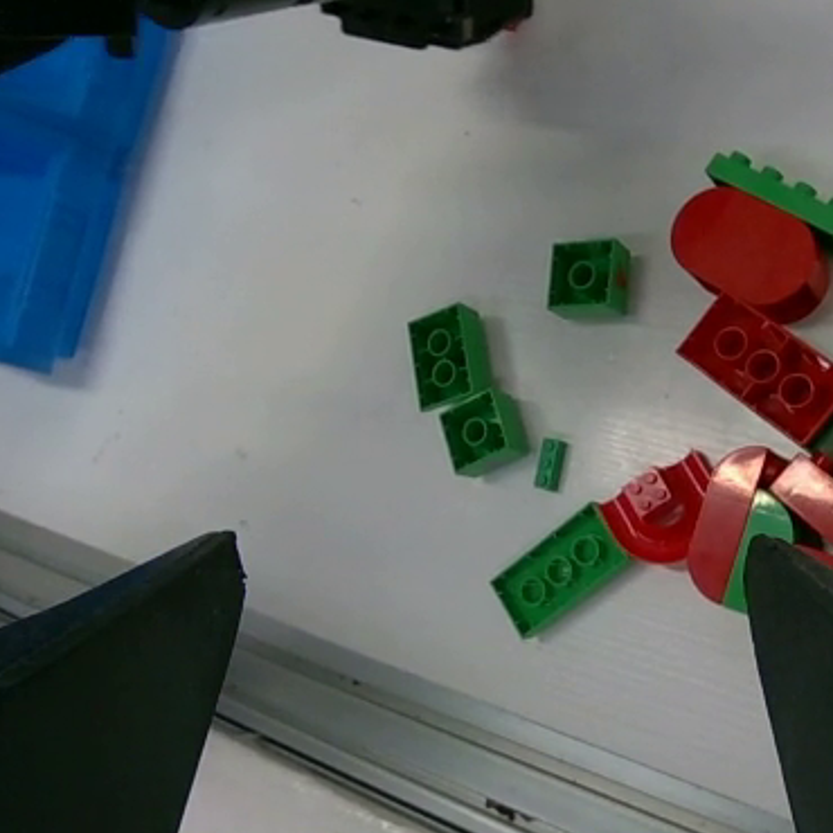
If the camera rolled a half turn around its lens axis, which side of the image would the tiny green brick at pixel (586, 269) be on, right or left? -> Left
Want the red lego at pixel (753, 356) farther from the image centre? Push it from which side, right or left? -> Left
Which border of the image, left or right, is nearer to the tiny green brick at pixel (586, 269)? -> Right
